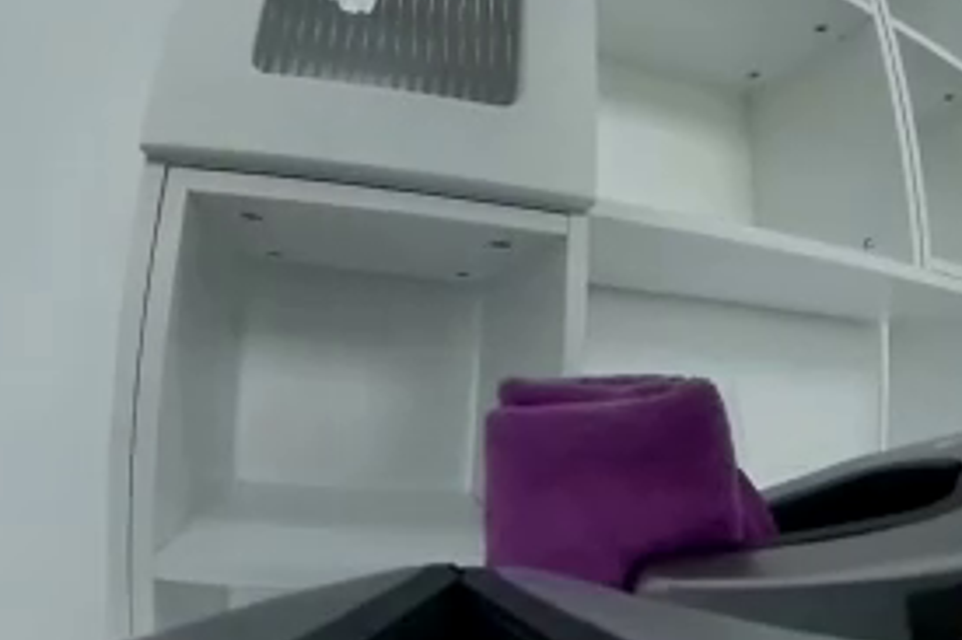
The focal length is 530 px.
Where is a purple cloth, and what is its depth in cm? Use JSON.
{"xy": [603, 470], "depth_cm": 12.8}
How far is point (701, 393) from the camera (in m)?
0.12
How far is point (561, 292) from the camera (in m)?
0.36
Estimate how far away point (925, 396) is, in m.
0.64
